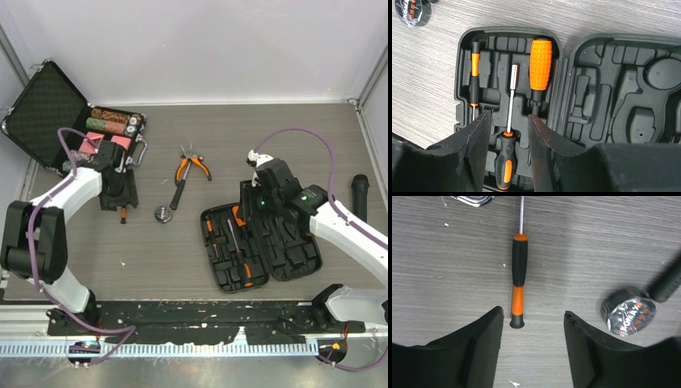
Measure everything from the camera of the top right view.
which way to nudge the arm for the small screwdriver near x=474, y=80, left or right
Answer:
left
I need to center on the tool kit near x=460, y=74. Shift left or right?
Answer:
left
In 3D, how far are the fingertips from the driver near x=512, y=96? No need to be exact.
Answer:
~0.09 meters
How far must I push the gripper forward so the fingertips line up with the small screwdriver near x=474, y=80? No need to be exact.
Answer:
~0.10 meters
